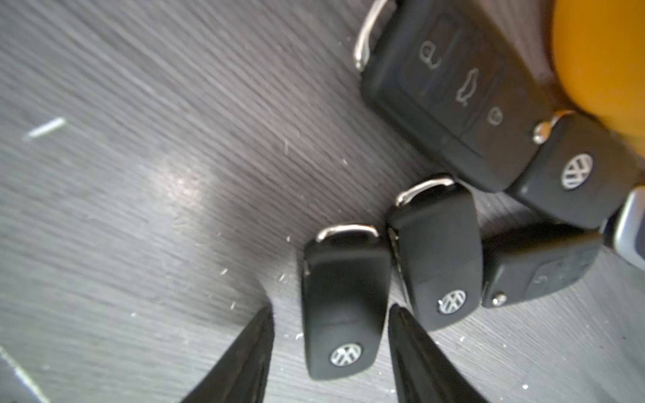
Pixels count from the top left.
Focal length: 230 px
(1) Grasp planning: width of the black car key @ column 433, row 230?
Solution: 3.2 cm.
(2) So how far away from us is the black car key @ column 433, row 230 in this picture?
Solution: 7.7 cm.
